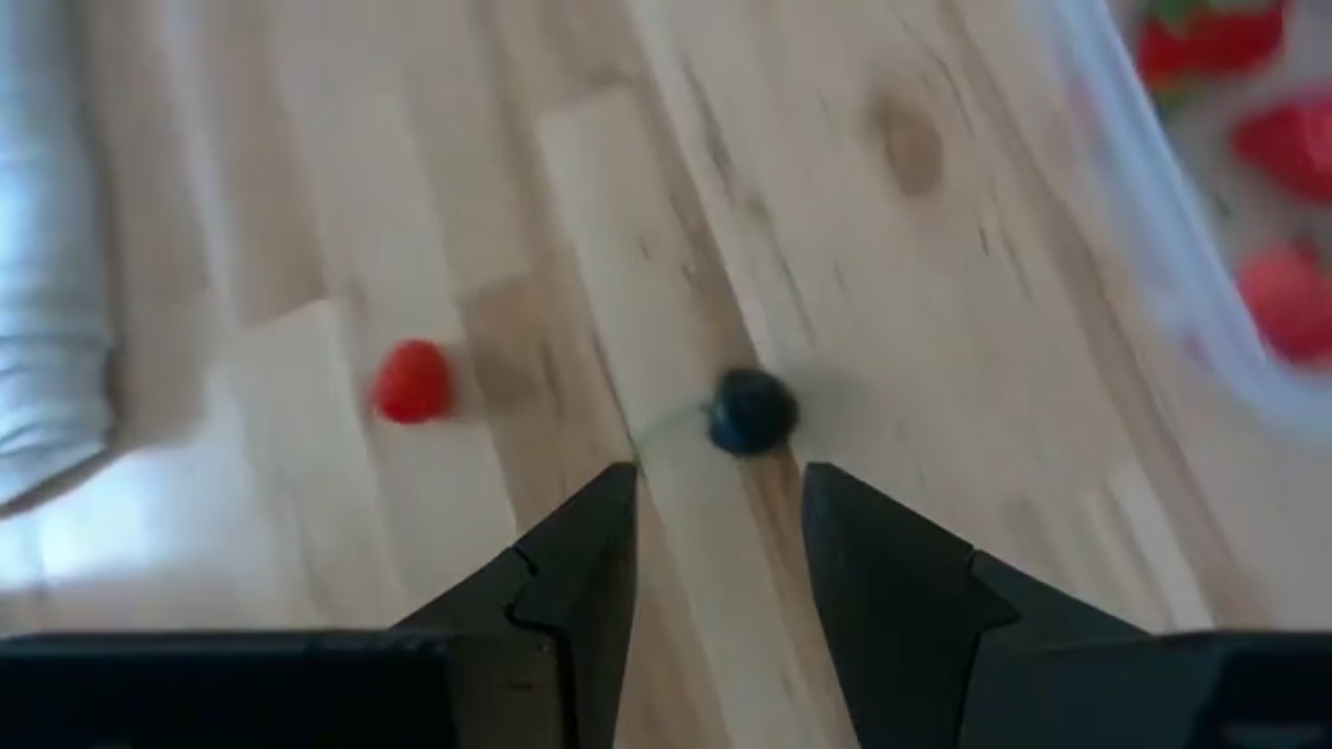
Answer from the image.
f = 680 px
To set a block down between the strawberry located at x=1278, y=136 and the red berry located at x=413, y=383 in the image, which side of the strawberry located at x=1278, y=136 should it go on, left or right?
left
Tapping the red berry on its left edge sends it which way, toward the centre or away from the centre of the image?
toward the centre
